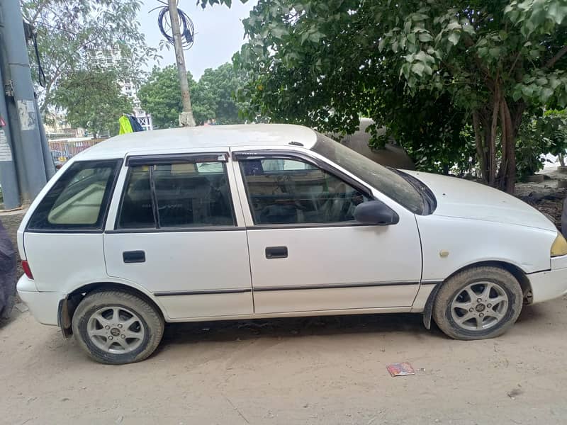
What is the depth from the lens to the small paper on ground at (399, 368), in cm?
298.4
